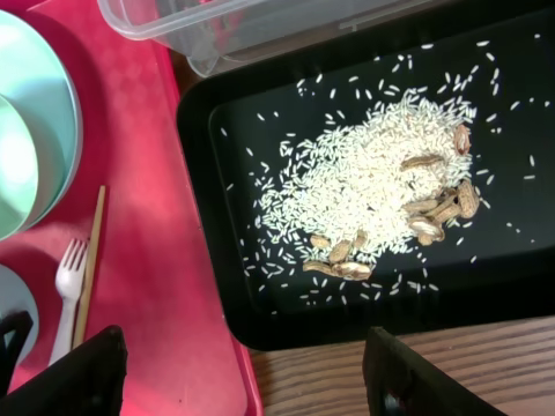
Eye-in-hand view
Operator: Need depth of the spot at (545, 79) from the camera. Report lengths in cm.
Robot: 24.6
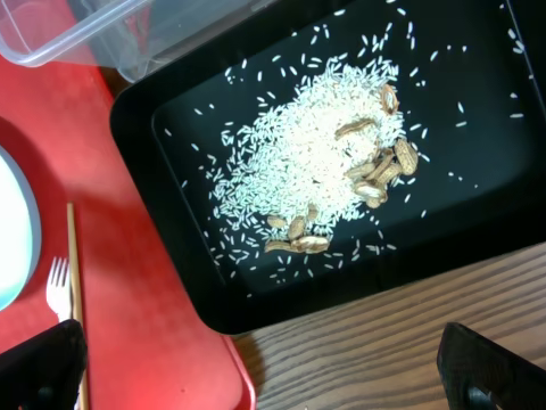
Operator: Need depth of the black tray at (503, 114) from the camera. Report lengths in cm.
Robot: 23.7
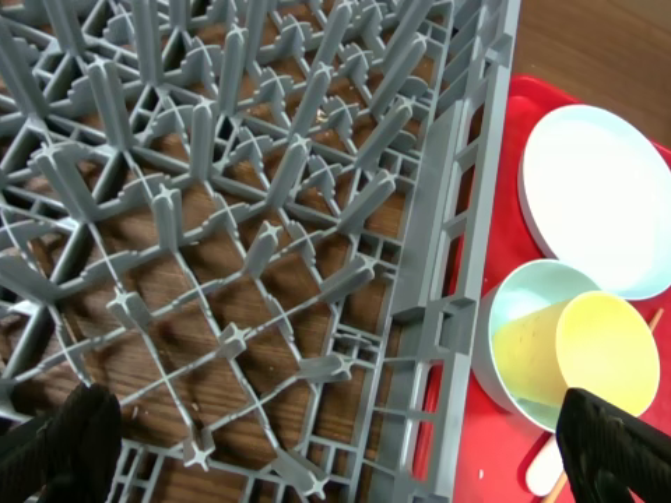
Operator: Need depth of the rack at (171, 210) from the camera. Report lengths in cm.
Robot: 21.6
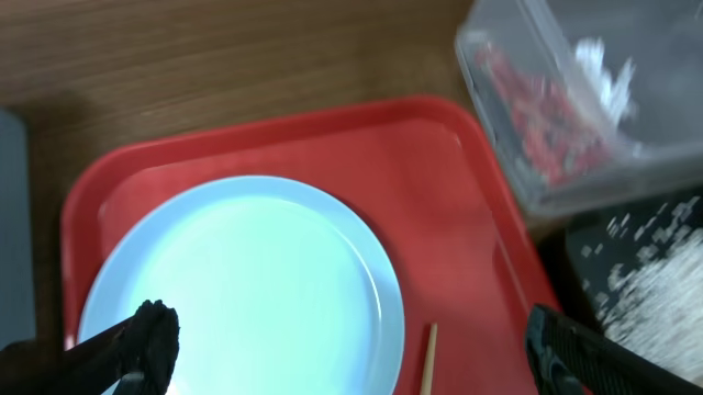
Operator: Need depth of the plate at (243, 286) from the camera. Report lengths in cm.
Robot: 22.7
